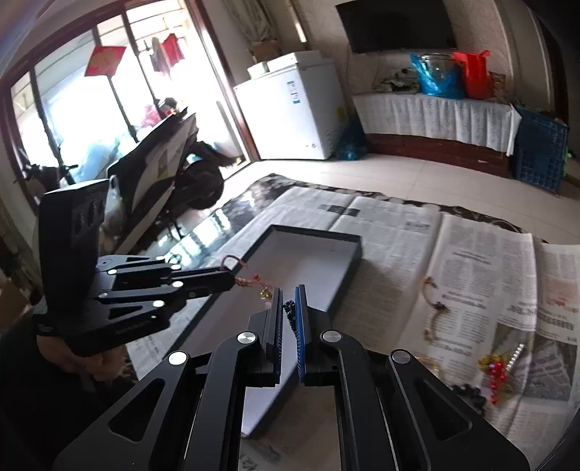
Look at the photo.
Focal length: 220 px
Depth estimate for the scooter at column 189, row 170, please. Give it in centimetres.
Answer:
140.5 centimetres.
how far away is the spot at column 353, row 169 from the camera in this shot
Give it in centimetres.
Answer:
151.9 centimetres.
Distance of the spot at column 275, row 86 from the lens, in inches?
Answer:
57.1 inches.
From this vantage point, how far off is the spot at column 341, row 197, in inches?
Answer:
18.5 inches.
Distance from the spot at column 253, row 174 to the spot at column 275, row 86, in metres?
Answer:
0.859 metres.
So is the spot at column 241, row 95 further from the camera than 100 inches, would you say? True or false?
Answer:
False.
